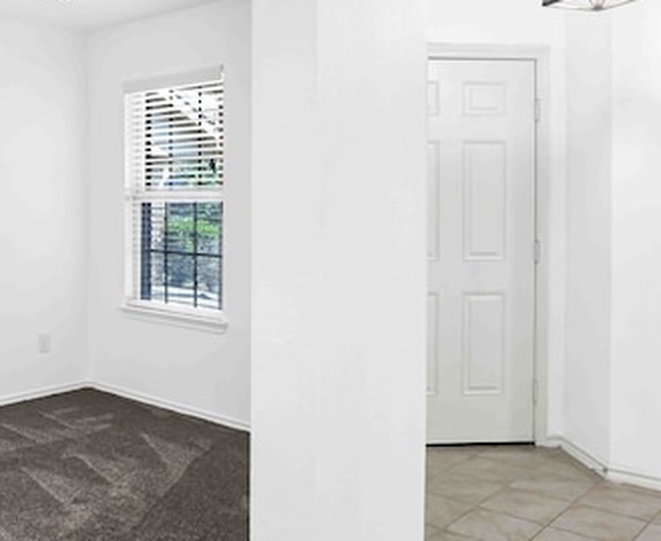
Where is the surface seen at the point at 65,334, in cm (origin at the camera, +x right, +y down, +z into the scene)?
(-182, 43, 535)

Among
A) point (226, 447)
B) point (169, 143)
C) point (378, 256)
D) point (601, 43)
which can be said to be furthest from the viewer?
point (169, 143)

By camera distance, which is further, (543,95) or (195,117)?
(195,117)

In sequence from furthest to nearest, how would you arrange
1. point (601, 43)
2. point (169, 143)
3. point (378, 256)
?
point (169, 143)
point (601, 43)
point (378, 256)

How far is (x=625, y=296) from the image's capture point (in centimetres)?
349

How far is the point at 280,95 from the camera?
1912 mm

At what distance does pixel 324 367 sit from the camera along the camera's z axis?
1.93 m

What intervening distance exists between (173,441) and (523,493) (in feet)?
6.30

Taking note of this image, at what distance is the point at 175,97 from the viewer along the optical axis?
487cm

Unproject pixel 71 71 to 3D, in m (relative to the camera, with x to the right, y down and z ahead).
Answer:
(-1.79, -1.39, 5.23)

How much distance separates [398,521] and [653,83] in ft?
7.58

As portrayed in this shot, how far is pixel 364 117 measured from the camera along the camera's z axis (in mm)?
1991

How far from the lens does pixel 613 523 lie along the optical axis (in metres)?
3.09

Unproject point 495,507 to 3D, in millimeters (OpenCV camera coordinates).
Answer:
(713, 1012, 3288)

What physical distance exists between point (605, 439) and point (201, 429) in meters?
2.25

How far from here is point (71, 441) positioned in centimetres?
429

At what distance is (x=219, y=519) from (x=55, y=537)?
0.63m

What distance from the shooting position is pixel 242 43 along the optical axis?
14.3ft

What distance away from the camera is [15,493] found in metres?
3.56

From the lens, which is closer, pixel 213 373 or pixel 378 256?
pixel 378 256

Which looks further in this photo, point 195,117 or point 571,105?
point 195,117

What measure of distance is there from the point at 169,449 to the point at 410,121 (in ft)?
8.69

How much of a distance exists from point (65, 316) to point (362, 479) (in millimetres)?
3781
